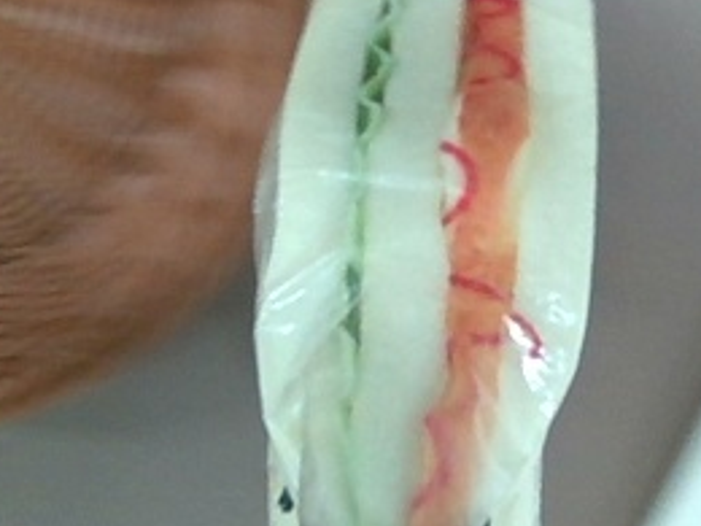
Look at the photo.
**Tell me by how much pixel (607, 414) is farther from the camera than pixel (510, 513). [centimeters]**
22.8

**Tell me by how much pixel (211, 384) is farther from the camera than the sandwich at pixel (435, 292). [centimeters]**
23.6

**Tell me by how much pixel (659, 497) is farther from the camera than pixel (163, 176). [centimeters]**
6.1

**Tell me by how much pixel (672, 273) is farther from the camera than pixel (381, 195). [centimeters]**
19.7

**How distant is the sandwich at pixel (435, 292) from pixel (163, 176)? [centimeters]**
19.0

